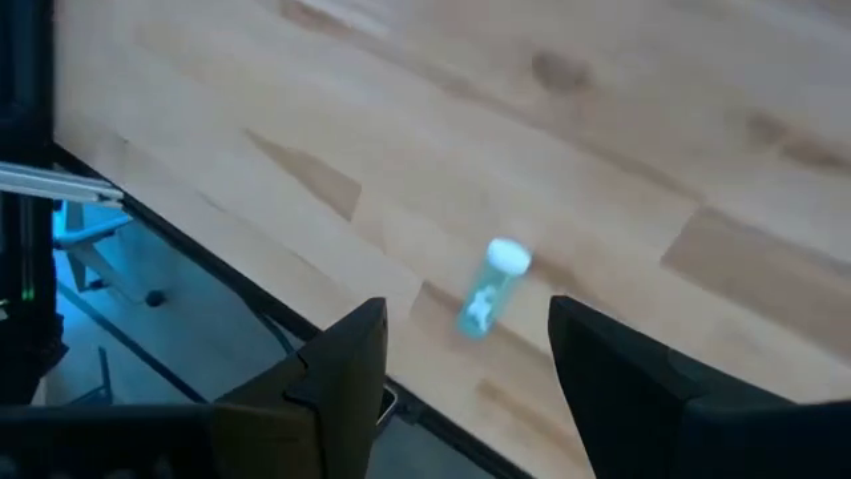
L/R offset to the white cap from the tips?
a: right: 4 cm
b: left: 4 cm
a: right: 4 cm
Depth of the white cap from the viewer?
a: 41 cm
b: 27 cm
b: 27 cm
